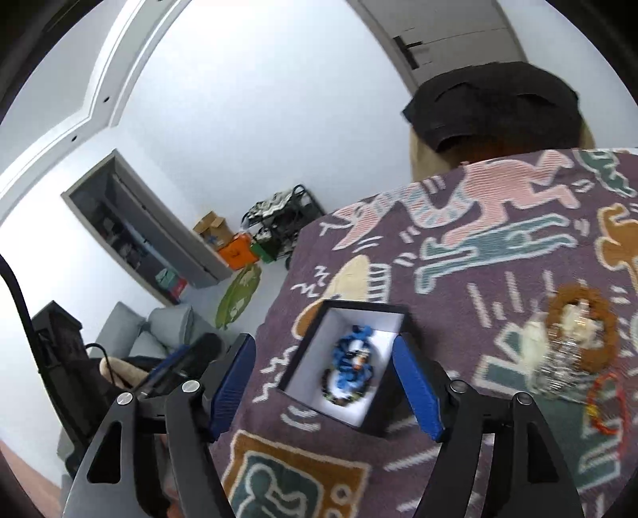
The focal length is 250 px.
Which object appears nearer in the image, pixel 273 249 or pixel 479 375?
pixel 479 375

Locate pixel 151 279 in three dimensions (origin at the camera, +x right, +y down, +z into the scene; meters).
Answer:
(-2.488, 0.079, 2.941)

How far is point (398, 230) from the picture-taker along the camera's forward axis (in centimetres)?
38.0

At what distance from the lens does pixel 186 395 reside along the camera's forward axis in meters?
0.065

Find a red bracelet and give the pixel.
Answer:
(606, 407)

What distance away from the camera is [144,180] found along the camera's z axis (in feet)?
6.299

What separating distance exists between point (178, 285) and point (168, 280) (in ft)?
0.617

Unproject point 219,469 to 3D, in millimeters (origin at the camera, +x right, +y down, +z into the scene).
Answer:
(-137, 258, 226)

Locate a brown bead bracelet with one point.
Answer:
(598, 339)

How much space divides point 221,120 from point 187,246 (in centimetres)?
150.5

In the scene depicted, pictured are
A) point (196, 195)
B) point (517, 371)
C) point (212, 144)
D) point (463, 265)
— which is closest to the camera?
point (517, 371)

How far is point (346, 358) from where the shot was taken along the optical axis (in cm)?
26.0

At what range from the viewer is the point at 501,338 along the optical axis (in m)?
0.183

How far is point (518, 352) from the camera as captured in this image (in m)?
0.163

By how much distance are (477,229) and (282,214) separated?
68.65 inches

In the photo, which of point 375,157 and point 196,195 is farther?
point 196,195

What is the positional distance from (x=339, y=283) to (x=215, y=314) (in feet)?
7.395

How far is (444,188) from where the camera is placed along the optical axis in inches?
13.77

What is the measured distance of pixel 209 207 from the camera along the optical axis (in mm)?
2251
